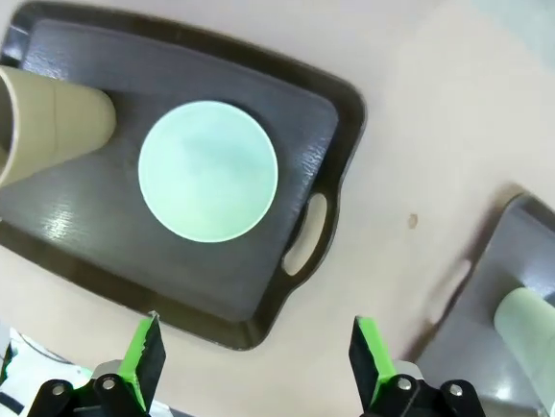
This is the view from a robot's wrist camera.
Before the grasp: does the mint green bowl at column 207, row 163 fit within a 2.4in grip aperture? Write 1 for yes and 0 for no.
0
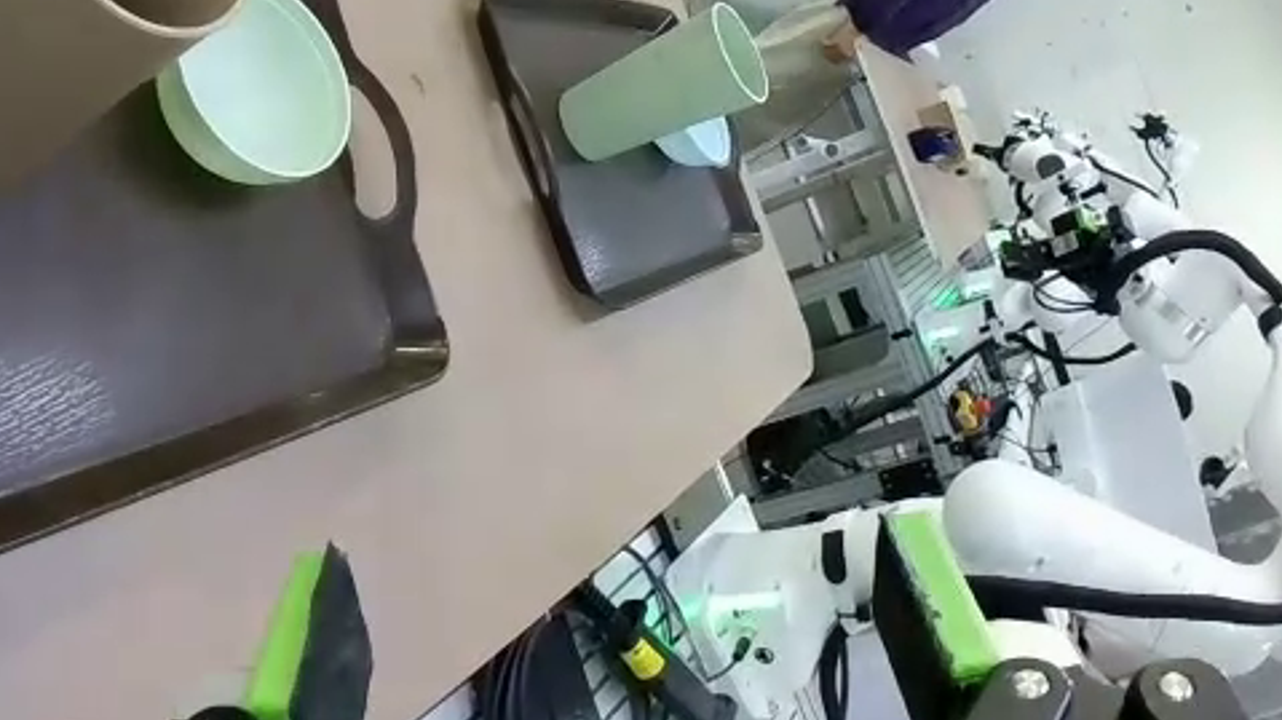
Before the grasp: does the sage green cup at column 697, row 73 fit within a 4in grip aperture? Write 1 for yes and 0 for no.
1
